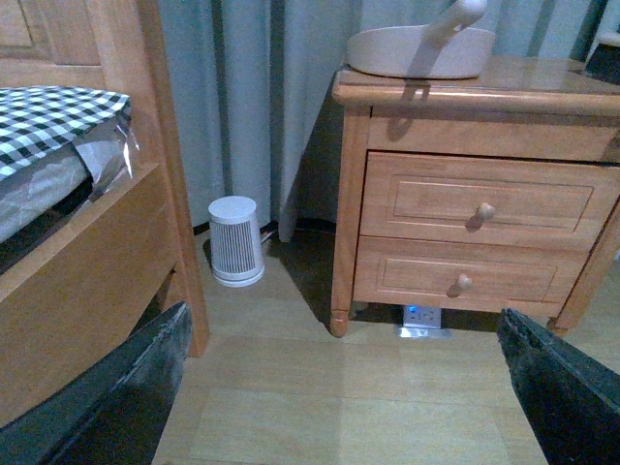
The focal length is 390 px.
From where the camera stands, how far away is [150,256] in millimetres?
501

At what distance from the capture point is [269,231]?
3.567 feet

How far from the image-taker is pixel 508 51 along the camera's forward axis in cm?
78.1

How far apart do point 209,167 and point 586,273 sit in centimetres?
77.5

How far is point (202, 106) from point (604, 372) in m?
0.89

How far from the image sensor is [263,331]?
81.6 centimetres

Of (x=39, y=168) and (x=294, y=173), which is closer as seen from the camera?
(x=39, y=168)

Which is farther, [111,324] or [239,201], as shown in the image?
[239,201]

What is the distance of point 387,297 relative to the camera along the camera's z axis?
0.72 m

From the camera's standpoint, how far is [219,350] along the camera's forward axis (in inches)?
30.32

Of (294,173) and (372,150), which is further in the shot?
(294,173)

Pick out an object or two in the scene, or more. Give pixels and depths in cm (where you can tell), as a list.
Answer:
- small white ribbed appliance (234, 243): 88.0 cm
- dustpan (421, 53): 52.6 cm
- black-and-white checked pillow (53, 108): 39.4 cm
- blue light (413, 309)

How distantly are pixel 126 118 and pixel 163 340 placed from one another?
0.47 m

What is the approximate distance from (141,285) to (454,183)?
1.511 feet

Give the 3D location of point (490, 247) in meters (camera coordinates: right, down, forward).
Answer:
(0.297, 0.016, 0.632)

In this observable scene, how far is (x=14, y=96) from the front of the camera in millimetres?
423

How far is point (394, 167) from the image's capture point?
0.58 metres

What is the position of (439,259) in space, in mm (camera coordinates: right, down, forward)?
(221, 37, 657)
